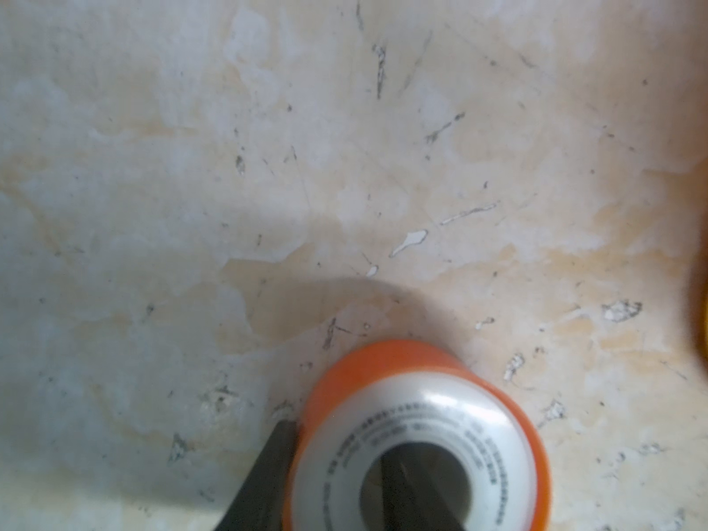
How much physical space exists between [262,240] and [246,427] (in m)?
0.060

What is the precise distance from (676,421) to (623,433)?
0.82 inches

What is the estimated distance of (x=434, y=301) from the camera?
0.105 meters

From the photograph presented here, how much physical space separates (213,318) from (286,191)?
0.153ft

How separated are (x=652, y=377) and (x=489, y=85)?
11.5 cm

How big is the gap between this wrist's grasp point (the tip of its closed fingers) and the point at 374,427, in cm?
2.7

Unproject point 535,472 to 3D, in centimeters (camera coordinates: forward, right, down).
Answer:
(7.7, 4.6, 5.0)

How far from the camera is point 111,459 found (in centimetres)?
9.6

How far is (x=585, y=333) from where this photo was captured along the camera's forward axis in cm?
11.0

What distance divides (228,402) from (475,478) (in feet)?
0.252

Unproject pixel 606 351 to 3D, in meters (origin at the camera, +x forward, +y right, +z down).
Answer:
(0.111, 0.091, 0.029)

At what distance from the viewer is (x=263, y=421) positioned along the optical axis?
10.0 centimetres

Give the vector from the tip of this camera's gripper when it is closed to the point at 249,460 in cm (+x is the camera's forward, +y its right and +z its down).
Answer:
(0.5, -3.3, 1.2)

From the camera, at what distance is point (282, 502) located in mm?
67

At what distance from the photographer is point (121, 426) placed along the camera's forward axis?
9.6 cm

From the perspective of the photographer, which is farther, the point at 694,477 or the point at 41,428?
the point at 694,477

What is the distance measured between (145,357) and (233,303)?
0.110 feet

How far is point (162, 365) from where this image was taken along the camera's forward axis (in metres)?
0.097

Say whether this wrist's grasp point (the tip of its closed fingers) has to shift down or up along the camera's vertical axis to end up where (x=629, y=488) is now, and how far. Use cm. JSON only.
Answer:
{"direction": "down", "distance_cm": 2.6}

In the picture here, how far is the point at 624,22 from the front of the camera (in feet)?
0.355

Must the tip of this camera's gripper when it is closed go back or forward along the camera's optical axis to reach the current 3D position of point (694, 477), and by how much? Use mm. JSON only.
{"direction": "forward", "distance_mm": 19}

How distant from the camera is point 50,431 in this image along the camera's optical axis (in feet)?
0.310

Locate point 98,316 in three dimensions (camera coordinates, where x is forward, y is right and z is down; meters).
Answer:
(0.095, -0.085, 0.016)
